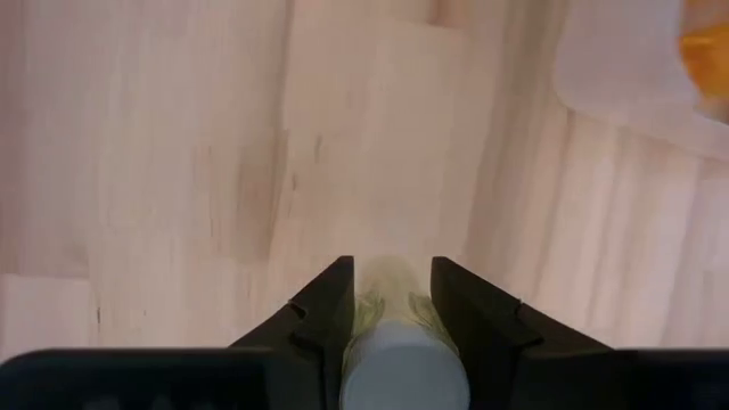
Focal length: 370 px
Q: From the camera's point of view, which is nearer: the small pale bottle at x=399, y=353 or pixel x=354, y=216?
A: The small pale bottle at x=399, y=353.
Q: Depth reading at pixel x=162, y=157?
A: Around 180 millimetres.
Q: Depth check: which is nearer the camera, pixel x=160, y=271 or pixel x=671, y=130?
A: Pixel x=160, y=271.
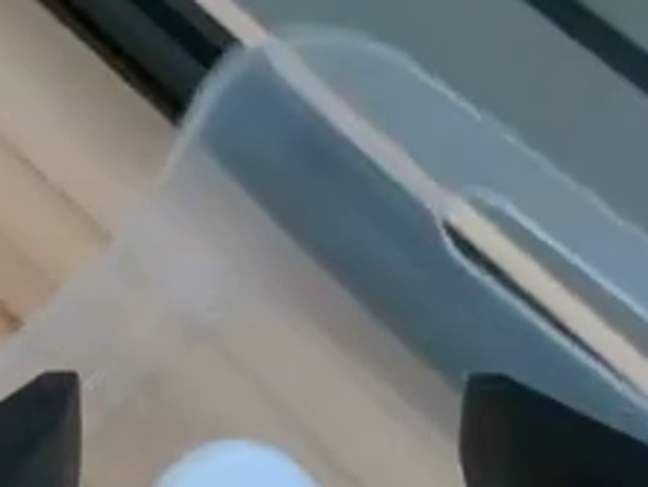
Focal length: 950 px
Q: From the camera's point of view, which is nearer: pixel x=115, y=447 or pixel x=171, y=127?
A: Pixel x=115, y=447.
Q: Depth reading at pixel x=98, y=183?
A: Around 217 millimetres.
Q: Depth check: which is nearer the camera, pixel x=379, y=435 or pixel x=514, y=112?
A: Pixel x=379, y=435.
